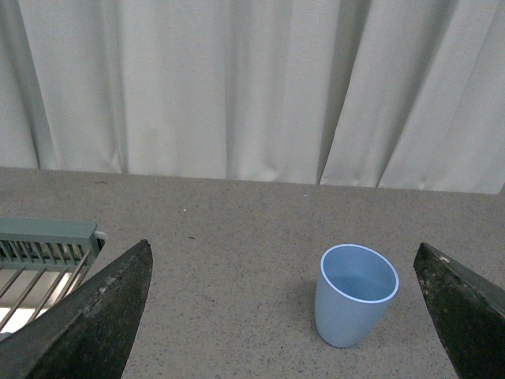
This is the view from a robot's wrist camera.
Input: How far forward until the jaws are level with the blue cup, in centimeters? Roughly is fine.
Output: 19 centimeters
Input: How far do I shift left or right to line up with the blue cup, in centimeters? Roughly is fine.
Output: 12 centimeters right
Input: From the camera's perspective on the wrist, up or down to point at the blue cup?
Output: down
